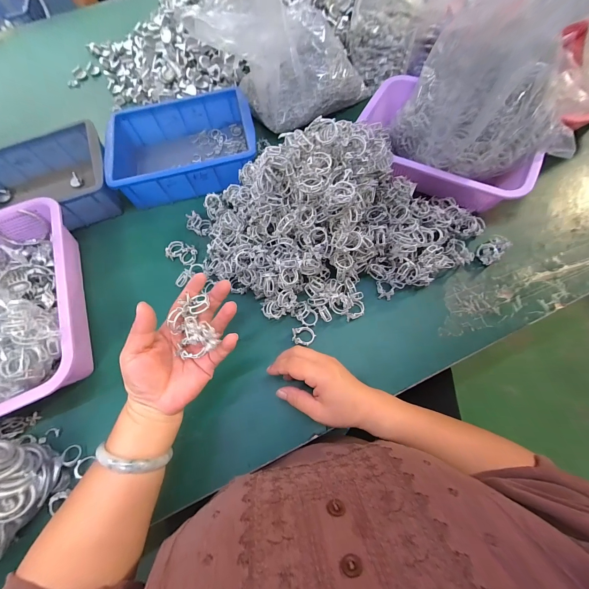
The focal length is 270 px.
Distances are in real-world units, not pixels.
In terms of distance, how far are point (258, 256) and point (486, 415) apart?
5.127ft

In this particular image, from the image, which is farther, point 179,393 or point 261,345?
point 261,345

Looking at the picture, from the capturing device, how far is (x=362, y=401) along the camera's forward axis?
295 mm

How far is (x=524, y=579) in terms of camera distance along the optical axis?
158 millimetres

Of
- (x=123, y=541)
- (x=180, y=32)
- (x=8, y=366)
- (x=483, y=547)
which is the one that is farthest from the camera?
(x=180, y=32)

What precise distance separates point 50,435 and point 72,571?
0.660 ft

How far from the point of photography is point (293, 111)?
487 mm

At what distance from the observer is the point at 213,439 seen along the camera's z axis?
13.52 inches

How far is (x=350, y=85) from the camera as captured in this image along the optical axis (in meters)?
0.501

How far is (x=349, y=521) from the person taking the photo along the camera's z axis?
200 mm

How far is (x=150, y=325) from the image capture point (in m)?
0.263

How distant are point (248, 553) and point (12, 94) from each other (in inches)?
38.77

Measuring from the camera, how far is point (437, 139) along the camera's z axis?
1.249 ft

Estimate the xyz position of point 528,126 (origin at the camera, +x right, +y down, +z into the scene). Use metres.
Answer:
(0.296, -0.213, 0.343)

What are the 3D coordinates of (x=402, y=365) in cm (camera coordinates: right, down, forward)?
(14.6, 9.5, 36.5)

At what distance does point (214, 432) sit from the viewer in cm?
34.6

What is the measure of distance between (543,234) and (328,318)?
350 millimetres

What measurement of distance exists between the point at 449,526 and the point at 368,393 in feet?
0.435

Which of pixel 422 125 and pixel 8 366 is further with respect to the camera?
pixel 422 125

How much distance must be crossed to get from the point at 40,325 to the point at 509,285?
61.3 cm

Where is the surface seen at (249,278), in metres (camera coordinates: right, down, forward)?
(-0.066, -0.022, 0.391)

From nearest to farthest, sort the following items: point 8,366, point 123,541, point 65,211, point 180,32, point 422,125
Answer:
point 123,541 < point 8,366 < point 422,125 < point 65,211 < point 180,32

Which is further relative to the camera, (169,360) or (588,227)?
(588,227)
